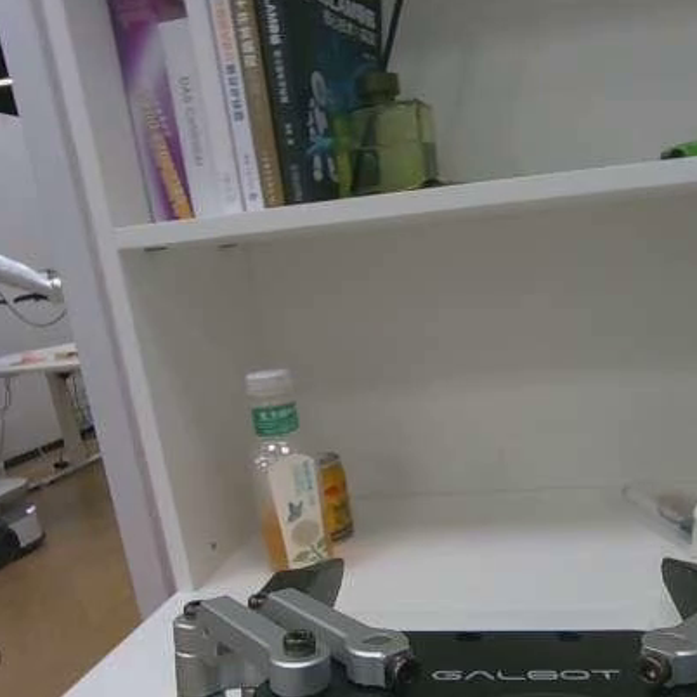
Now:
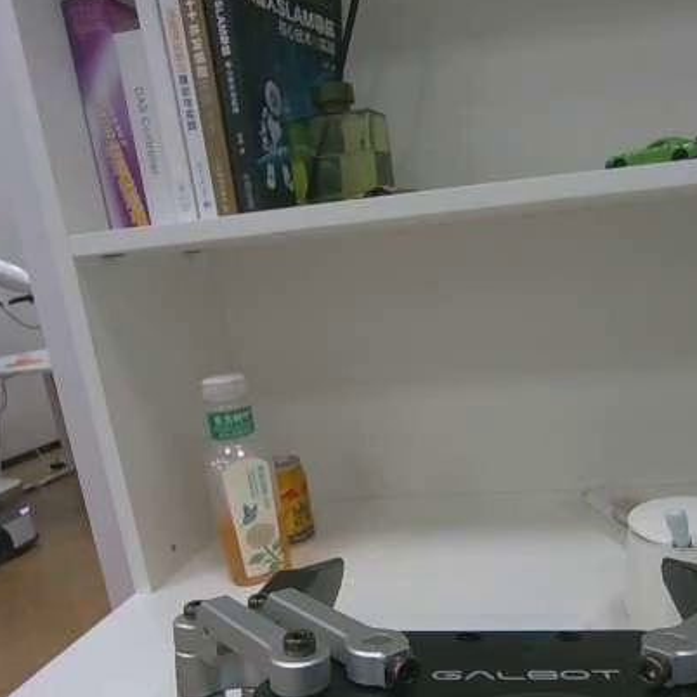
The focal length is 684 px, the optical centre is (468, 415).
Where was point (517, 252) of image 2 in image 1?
[558, 246]
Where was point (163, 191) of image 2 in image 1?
[208, 183]
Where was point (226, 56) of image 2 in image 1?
[275, 45]
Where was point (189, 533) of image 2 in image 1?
[227, 531]
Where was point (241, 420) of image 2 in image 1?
[286, 416]
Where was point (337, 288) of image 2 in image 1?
[373, 283]
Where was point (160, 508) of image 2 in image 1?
[200, 506]
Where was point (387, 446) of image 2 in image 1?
[422, 443]
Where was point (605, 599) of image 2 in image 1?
[662, 595]
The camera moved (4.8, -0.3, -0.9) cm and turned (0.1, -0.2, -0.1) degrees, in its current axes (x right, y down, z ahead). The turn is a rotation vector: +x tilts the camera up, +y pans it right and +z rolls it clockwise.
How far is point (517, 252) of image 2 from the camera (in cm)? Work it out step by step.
In image 1: (558, 246)
Lens distortion: small
With the camera's turn undone = (558, 246) rotated by (-0.1, 0.2, 0.1) degrees = (561, 247)
Parallax in x = 561 - 517 = 44 px
Pixels from centre = 561 - 468 = 93 px
Depth = (focal length × move right - pixels from centre × move ahead) / parallax = (684 × 4.8 - 93 × (-0.9)) / 44 = (3283.2 - (-83.7)) / 44 = 3366.9 / 44 = 76.5 cm
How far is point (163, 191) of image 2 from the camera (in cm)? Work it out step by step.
In image 1: (208, 183)
Lens distortion: small
With the camera's turn undone = (208, 183) rotated by (-0.1, 0.2, 0.1) degrees = (211, 184)
Parallax in x = 211 - 163 = 48 px
Pixels from centre = 211 - 468 = -257 px
Depth = (focal length × move right - pixels from centre × move ahead) / parallax = (684 × 4.8 - (-257) × (-0.9)) / 48 = (3283.2 - 231.3) / 48 = 3051.9 / 48 = 63.6 cm
